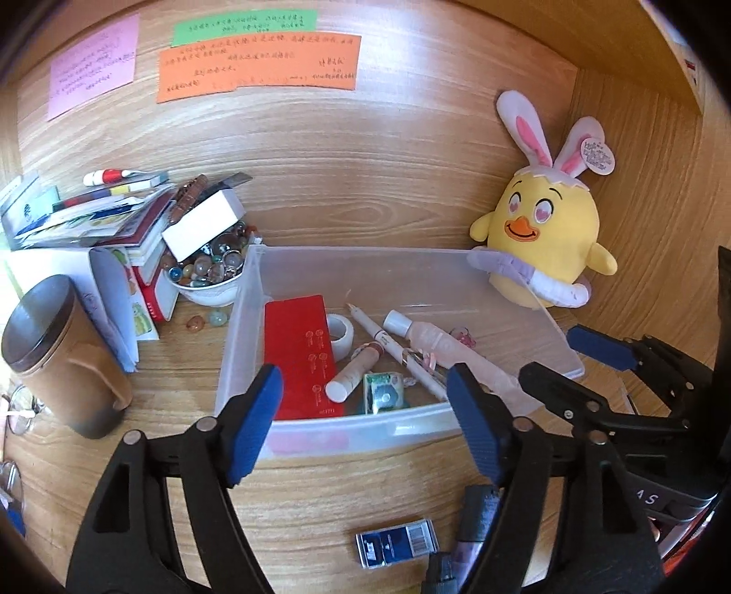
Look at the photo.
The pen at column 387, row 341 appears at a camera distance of 24.0 cm.
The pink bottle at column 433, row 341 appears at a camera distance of 24.7 cm.
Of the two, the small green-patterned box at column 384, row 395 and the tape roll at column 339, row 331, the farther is the tape roll.
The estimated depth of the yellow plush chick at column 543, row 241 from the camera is 25.5 cm.
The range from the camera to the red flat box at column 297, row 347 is 20.5 cm.
